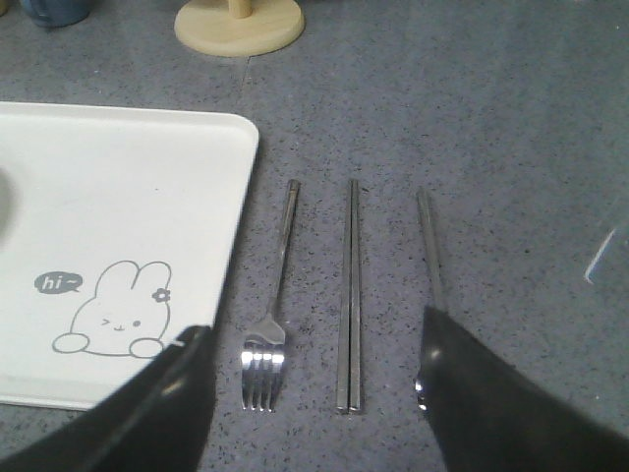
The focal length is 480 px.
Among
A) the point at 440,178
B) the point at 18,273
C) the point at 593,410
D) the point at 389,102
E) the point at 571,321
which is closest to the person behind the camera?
the point at 593,410

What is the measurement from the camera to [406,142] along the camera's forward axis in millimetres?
429

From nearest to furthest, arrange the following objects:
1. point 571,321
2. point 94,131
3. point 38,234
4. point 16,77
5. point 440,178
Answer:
point 571,321
point 38,234
point 440,178
point 94,131
point 16,77

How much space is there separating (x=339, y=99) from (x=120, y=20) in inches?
12.02

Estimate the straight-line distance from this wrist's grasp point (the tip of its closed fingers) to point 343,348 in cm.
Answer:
18.4

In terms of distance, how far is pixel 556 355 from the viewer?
29.3 cm

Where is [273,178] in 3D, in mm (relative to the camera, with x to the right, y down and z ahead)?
(-31, -38, 399)

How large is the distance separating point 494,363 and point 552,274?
276 millimetres

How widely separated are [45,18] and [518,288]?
0.57 metres

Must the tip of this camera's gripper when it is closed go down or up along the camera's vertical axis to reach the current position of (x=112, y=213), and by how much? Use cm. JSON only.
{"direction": "up", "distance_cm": 4.0}

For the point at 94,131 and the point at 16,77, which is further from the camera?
the point at 16,77

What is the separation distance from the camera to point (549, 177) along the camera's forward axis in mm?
397

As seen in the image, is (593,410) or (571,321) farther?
(571,321)

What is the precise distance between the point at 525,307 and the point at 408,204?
0.11 m

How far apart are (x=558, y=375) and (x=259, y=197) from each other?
23.7 centimetres

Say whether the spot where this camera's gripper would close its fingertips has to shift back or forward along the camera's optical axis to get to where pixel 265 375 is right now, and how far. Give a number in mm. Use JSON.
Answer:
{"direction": "forward", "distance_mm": 169}

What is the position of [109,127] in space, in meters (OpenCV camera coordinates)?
(-0.182, -0.088, 0.440)

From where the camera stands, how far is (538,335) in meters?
0.30

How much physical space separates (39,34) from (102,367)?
0.45 metres

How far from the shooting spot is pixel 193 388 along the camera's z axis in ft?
0.32

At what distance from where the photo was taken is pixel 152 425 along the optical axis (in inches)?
2.99

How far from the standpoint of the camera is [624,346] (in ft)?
0.97

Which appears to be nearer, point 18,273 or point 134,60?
point 18,273

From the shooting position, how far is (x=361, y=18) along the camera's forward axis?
58.6cm

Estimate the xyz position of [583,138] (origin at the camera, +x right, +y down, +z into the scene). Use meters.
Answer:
(0.240, -0.076, 0.430)

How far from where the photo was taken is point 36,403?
10.54 inches

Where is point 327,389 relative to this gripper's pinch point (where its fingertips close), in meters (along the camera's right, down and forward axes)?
(0.006, 0.063, 0.164)
